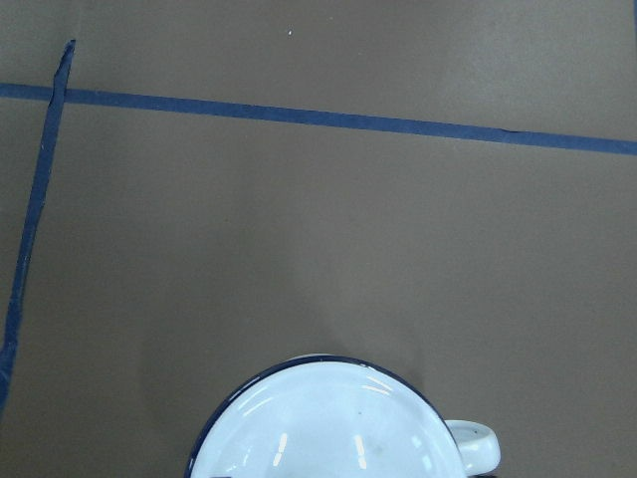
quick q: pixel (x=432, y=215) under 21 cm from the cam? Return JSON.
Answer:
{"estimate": false}
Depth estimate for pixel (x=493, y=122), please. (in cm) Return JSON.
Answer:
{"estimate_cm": 31.4}
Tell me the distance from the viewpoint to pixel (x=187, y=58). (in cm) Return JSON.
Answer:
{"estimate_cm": 31.6}
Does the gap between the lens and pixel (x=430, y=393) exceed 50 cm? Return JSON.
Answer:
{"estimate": false}
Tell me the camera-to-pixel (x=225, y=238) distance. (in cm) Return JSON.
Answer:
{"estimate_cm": 29.8}
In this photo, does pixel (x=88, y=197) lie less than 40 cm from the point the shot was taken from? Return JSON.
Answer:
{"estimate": true}
